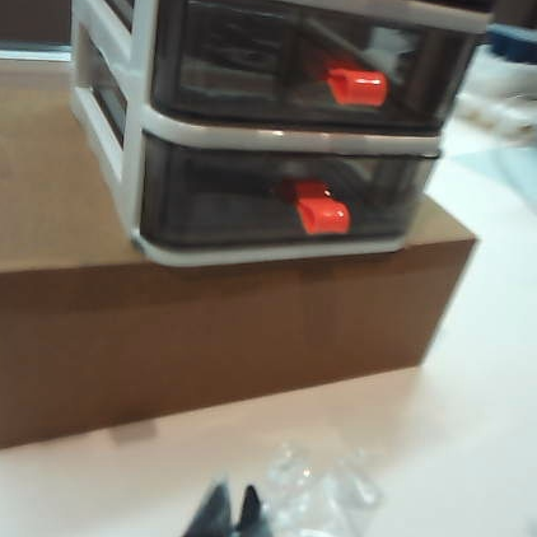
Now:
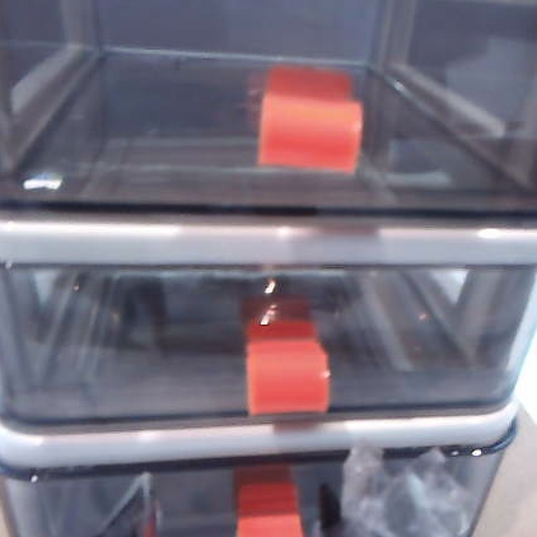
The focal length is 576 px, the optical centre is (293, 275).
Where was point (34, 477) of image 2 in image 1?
[190, 157]
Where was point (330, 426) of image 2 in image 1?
[356, 137]
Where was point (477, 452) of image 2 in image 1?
[425, 165]
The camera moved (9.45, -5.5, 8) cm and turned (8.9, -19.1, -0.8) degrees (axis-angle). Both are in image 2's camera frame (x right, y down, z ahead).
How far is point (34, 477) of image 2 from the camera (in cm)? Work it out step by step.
Same point in image 1: (190, 157)
Lens distortion: small
With the camera's turn undone = (190, 157) rotated by (-8.9, 19.1, 0.8) degrees = (385, 249)
Parallax in x = 385 − 34 = 351 px
Pixels from centre = 385 − 293 = 92 px
Depth = (focal length × move right − pixels from centre × move ahead) / parallax = (576 × 9.45 − 92 × 8) / 351 = (5443.2 − 736) / 351 = 4707.2 / 351 = 13.4 cm
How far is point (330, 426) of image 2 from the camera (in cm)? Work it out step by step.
Same point in image 1: (356, 137)
Lens distortion: small
With the camera's turn undone = (356, 137) rotated by (-8.9, 19.1, 0.8) degrees = (563, 223)
Parallax in x = 563 − 330 = 233 px
Pixels from centre = 563 − 293 = 270 px
Depth = (focal length × move right − pixels from centre × move ahead) / parallax = (576 × 9.45 − 270 × 8) / 233 = (5443.2 − 2160) / 233 = 3283.2 / 233 = 14.1 cm
